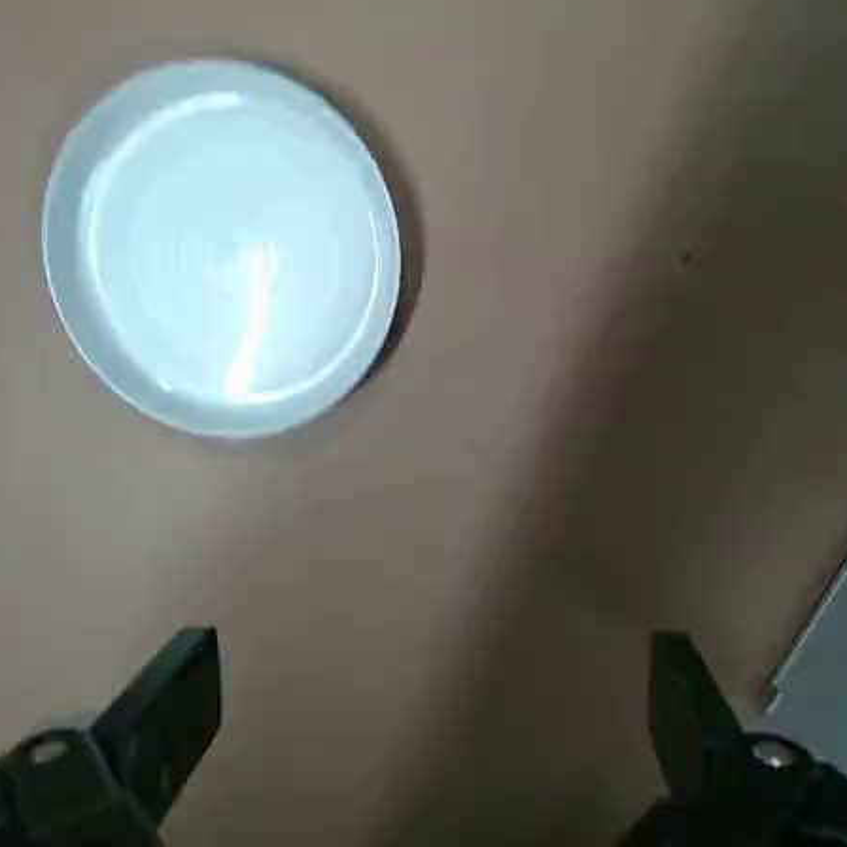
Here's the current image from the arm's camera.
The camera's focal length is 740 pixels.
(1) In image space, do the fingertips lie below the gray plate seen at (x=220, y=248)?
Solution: Yes.
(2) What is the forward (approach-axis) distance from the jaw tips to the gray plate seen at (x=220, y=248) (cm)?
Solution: Approximately 23.8 centimetres.
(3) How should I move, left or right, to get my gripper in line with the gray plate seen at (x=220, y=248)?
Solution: Hmm, left.
